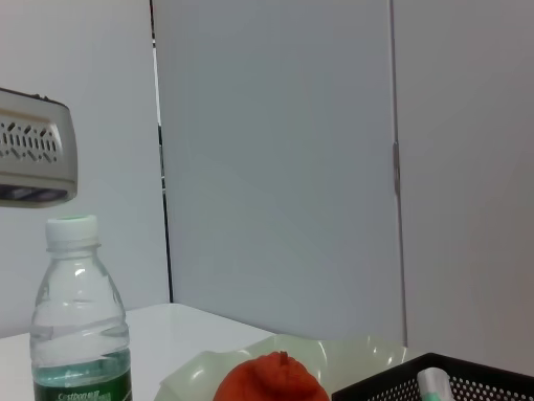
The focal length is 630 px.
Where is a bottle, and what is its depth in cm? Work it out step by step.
Location: (79, 341)
Opposite edges: (30, 332), (126, 327)
Size in pixels = √((126 − 30)² + (332 − 327)²) = 96 px
True size ≈ 5.7 cm
Distance from the camera = focal length × true size / size in pixels = 630 × 5.7 / 96 = 37.4 cm
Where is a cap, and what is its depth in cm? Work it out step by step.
Location: (79, 230)
Opposite edges: (46, 231), (96, 231)
Size in pixels = 96 − 46 = 50 px
True size ≈ 2.9 cm
Distance from the camera = focal length × true size / size in pixels = 630 × 2.9 / 50 = 36.5 cm
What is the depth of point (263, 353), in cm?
50.8
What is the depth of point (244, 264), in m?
0.769
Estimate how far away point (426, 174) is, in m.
0.553
